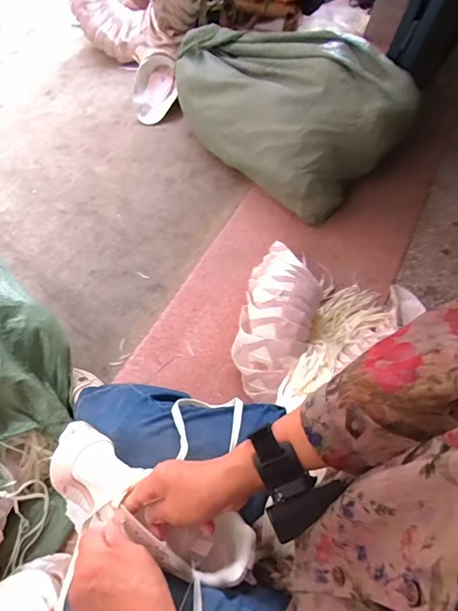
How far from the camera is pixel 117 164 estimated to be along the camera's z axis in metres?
1.34

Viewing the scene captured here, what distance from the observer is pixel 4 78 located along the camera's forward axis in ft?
5.05

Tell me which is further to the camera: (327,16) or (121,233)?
(327,16)

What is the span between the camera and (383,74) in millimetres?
1056

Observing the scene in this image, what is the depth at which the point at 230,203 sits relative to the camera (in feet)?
4.06

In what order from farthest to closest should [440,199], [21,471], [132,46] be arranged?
1. [132,46]
2. [440,199]
3. [21,471]

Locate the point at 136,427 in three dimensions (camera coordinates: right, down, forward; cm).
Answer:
(-11.2, 14.6, 47.0)

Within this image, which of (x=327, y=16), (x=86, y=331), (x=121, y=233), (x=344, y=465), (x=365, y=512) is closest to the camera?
(x=365, y=512)

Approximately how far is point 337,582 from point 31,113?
1.75 metres

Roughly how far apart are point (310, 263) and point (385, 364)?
86.6 cm

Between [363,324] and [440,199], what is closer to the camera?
[363,324]

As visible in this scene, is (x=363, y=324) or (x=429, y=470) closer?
(x=429, y=470)

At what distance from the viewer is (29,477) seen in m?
0.75

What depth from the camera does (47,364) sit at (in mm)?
805

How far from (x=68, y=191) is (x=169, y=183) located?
33.0cm

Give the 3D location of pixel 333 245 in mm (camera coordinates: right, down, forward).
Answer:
(309, -180, 1177)

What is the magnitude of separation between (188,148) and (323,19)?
1303 millimetres

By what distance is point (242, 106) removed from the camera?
1143 millimetres

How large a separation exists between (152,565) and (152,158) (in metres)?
1.31

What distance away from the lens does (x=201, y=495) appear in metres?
0.34

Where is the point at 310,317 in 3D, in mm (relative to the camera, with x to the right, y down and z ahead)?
(184, 27, 905)

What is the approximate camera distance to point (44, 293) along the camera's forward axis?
41.42 inches

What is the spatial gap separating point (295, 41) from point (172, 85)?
1.702 ft
